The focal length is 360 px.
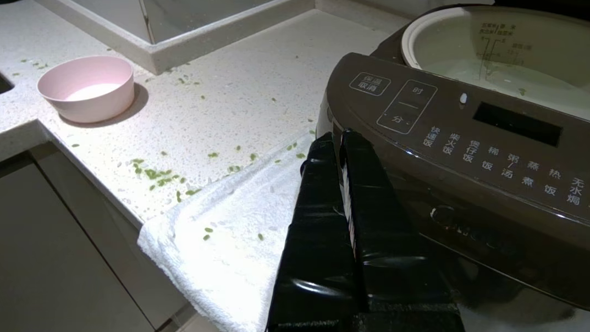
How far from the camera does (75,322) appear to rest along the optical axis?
2.546 ft

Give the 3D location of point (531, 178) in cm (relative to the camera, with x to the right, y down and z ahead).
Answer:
(10.8, 0.6, 15.6)

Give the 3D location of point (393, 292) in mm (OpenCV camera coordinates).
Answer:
(20, 26, 72)

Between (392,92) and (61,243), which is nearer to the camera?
(392,92)

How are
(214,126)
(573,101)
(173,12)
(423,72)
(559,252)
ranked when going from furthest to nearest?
(173,12), (214,126), (573,101), (423,72), (559,252)

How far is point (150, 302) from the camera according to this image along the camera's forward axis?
94.0 cm

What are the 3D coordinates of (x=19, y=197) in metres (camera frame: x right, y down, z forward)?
(-0.409, 0.046, 0.553)

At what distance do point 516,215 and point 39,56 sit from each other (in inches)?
29.33

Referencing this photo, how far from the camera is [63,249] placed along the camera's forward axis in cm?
66.3

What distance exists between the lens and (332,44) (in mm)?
681

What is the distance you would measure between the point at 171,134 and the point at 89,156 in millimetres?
99

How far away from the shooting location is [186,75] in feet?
1.946

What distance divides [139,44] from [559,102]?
0.590 m

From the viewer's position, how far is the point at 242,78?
0.584 meters

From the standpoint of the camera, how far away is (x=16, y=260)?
0.607 m

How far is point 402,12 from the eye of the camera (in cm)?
69.3

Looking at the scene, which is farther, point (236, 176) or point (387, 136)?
point (236, 176)

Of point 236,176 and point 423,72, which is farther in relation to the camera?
point 236,176

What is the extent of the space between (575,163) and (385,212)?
0.126 meters

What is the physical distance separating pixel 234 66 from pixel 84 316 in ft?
2.048

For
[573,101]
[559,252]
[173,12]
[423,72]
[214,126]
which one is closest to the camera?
[559,252]

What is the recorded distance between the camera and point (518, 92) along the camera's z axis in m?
0.388

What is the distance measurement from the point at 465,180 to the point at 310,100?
399 millimetres
